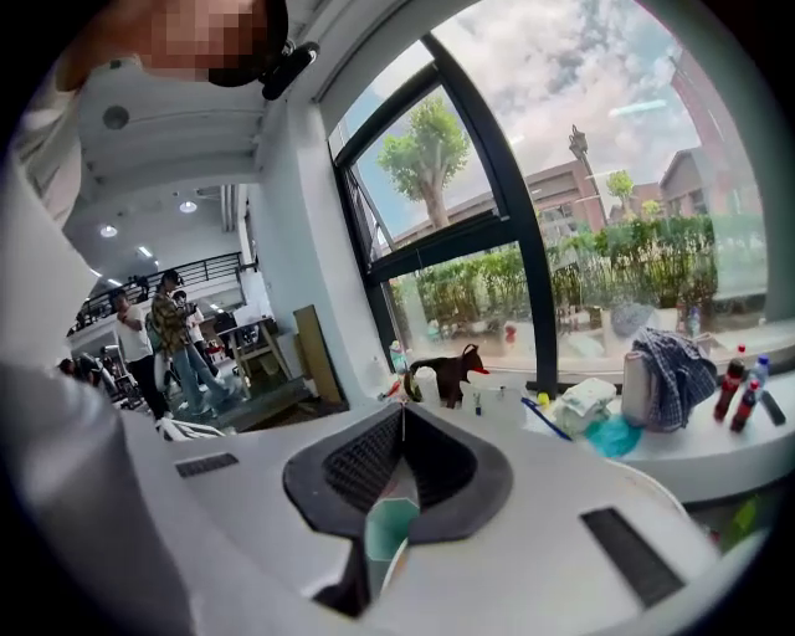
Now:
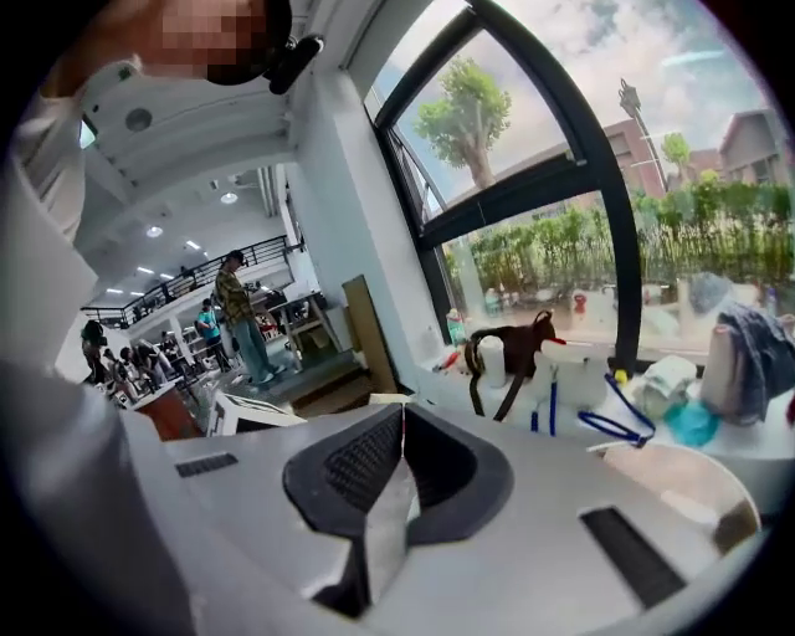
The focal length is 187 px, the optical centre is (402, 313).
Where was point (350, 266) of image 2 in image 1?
[301, 295]
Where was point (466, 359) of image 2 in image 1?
[405, 388]
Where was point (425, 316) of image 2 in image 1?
[371, 347]
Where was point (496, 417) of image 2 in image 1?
hidden
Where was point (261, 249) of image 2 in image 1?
[214, 264]
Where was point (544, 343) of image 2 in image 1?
[469, 373]
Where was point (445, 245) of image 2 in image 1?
[392, 280]
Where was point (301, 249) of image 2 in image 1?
[255, 268]
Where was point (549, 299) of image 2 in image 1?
[483, 331]
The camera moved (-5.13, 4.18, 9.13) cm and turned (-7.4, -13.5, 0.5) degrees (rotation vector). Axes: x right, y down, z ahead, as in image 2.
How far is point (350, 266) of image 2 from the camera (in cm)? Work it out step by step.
In image 1: (301, 295)
Lens distortion: small
Without the rotation = (301, 295) rotated by (7.4, 13.5, -0.5) degrees = (351, 274)
Shift in y = 274 - 266 = 8 px, too small to triangulate
Depth ≈ 137.6 cm
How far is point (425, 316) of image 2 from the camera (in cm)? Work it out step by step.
In image 1: (371, 347)
Lens distortion: small
Without the rotation = (371, 347) rotated by (7.4, 13.5, -0.5) degrees = (416, 322)
Shift in x = 416 - 425 = -9 px, too small to triangulate
Depth ≈ 109.5 cm
